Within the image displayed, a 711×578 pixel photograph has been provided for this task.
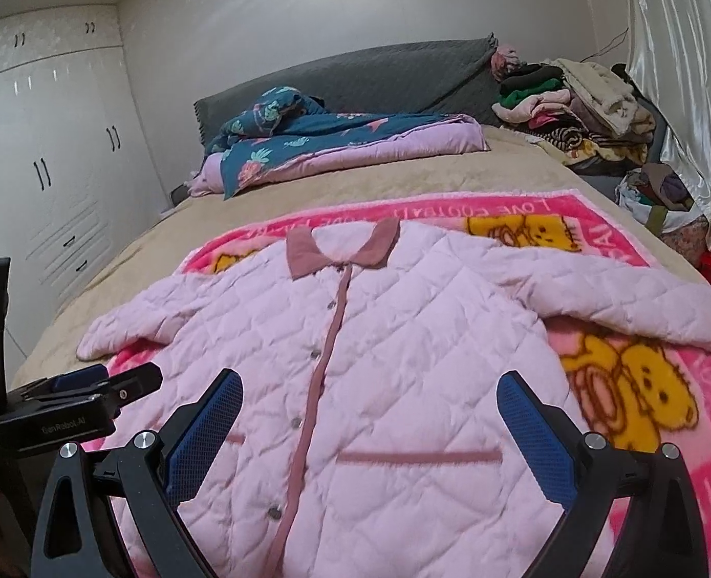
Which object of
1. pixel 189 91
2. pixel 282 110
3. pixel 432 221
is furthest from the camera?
pixel 189 91

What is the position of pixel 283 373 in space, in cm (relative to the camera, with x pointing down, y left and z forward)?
(9.9, 8.5, 35.4)

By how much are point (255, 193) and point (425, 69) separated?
1352mm

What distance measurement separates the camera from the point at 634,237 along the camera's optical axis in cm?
44.2

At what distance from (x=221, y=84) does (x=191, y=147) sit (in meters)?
0.63

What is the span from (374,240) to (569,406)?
410 mm

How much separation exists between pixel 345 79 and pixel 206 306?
6.117 feet

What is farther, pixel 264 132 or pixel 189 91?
pixel 189 91

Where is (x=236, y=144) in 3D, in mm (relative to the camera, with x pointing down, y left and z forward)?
(-767, 640, 1468)

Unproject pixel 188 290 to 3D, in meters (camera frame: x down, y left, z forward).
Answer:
(0.003, 0.329, 0.559)

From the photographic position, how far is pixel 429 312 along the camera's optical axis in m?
0.38

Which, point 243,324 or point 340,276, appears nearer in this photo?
point 243,324

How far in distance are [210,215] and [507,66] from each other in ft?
6.16

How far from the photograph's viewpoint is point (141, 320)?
0.49 meters

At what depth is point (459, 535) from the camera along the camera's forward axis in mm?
165

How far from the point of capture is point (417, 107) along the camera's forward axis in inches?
68.07

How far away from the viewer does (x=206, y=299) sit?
53.1 centimetres

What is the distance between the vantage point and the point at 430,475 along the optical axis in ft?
0.69

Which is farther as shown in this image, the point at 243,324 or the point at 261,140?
the point at 261,140

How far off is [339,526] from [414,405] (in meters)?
0.13

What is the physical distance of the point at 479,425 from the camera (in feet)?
0.78

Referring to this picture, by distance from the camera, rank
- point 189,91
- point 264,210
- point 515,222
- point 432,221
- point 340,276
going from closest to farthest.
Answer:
point 340,276, point 515,222, point 432,221, point 264,210, point 189,91

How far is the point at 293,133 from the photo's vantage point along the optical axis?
4.722 feet
